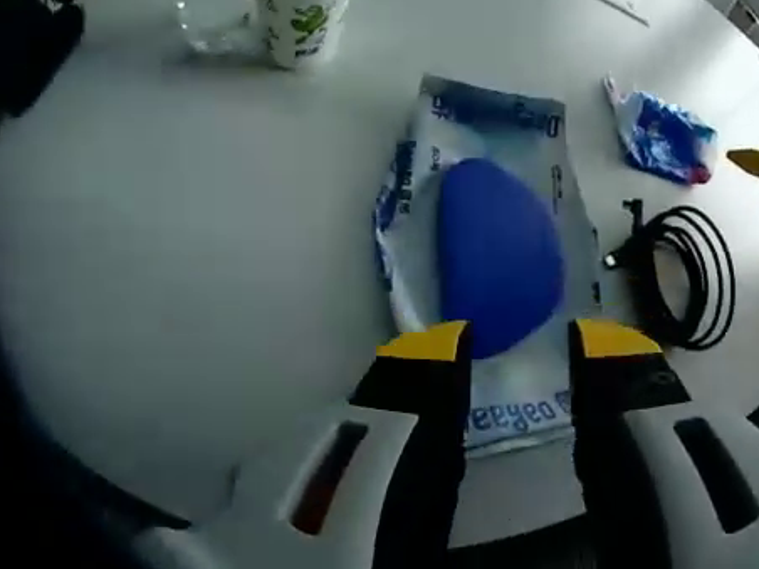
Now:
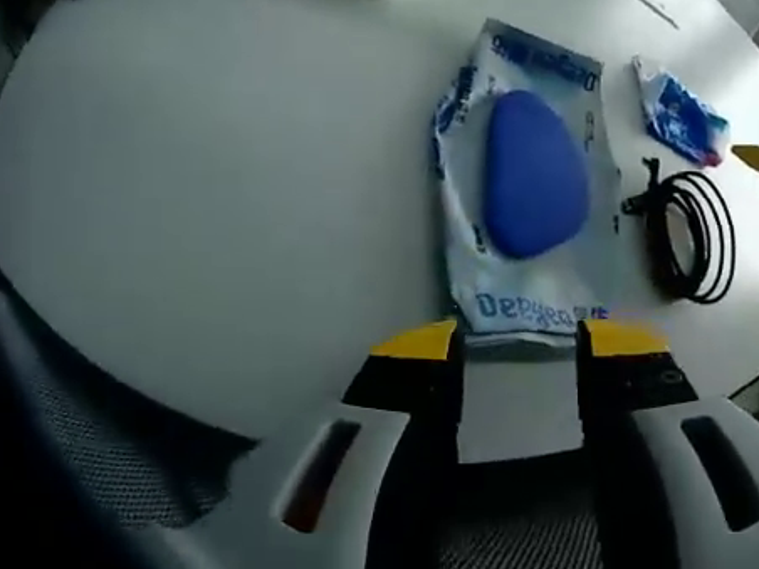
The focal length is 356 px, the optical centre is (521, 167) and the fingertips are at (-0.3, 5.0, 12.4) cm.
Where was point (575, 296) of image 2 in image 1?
[555, 382]
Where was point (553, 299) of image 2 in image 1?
[530, 393]
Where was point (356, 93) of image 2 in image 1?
[287, 199]
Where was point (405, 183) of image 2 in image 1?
[353, 292]
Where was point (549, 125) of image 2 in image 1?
[509, 192]
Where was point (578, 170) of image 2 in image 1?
[548, 238]
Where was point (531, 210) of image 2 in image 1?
[497, 300]
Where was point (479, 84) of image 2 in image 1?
[421, 163]
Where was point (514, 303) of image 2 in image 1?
[487, 413]
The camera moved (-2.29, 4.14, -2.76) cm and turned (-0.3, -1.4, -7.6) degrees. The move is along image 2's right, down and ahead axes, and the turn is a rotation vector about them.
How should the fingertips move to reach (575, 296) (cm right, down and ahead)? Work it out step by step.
In image 1: (555, 382)
Lens distortion: too large to triangulate
Depth by eye ≈ 19.1 cm
Right of the camera ≈ 3.0 cm
Down from the camera ≈ 7.3 cm
Offset = (right, down, depth) - fingertips = (3.0, 7.3, 19.1) - (-0.3, 5.0, 12.4) = (3.3, 2.3, 6.7) cm
Between the fingers? no
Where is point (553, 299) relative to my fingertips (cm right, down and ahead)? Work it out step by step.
In image 1: (530, 393)
Lens distortion: too large to triangulate
Depth by eye ≈ 17.9 cm
Right of the camera ≈ 1.7 cm
Down from the camera ≈ 7.0 cm
Offset = (right, down, depth) - fingertips = (1.7, 7.0, 17.9) - (-0.3, 5.0, 12.4) = (2.0, 2.0, 5.5) cm
Between the fingers? no
